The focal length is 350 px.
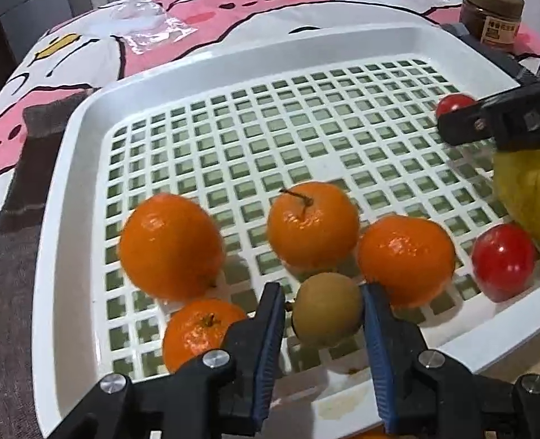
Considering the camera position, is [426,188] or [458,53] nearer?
[426,188]

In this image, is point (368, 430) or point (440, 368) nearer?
point (440, 368)

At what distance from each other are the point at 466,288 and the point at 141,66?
35.9cm

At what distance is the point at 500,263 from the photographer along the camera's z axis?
4.58 inches

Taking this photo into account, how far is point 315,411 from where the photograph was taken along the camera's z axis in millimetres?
93

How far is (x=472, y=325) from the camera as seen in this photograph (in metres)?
0.124

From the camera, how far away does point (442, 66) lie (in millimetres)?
244

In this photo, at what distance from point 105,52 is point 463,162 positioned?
0.423 metres

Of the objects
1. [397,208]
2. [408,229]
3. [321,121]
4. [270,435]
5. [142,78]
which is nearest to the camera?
[270,435]

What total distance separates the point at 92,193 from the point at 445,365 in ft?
0.673

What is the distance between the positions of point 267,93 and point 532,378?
0.757 ft

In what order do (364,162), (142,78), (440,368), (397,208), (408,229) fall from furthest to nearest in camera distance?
(142,78) > (364,162) > (397,208) > (408,229) > (440,368)

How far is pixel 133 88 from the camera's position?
235mm

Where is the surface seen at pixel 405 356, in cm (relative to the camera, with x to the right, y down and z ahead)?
(3.3, 3.6, 7.9)

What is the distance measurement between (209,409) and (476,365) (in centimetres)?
8.4

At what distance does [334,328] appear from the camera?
0.109 meters

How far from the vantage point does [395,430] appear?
64 mm

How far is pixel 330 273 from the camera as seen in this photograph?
0.119 m

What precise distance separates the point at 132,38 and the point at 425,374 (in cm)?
47.0

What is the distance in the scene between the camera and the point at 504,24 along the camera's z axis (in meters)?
0.260

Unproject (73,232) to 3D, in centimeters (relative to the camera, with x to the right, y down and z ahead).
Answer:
(-10.7, 0.8, 16.6)

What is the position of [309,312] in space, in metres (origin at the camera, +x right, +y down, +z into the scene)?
(0.012, 0.030, 0.109)

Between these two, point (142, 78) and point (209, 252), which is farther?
point (142, 78)
